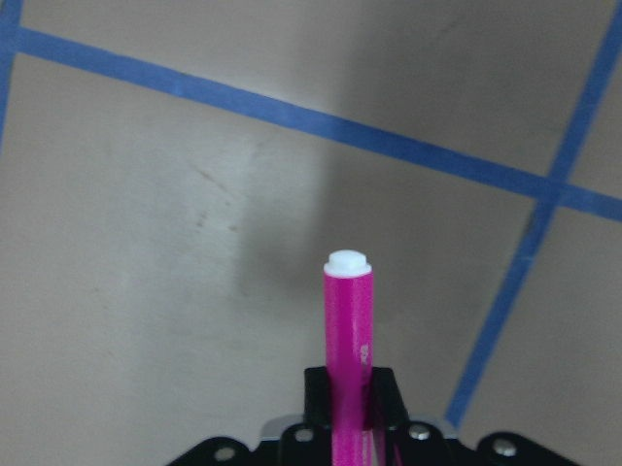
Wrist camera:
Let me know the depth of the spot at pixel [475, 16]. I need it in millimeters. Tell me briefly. It's about 184 millimetres away.
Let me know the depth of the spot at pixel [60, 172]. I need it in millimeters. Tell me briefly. It's about 195 millimetres away.
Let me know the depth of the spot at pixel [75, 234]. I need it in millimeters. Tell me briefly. It's about 202 millimetres away.
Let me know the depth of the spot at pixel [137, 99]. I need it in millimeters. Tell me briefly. It's about 189 millimetres away.
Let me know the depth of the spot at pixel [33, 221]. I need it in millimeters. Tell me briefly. It's about 200 millimetres away.
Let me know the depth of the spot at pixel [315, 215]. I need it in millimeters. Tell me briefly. It's about 202 millimetres away.
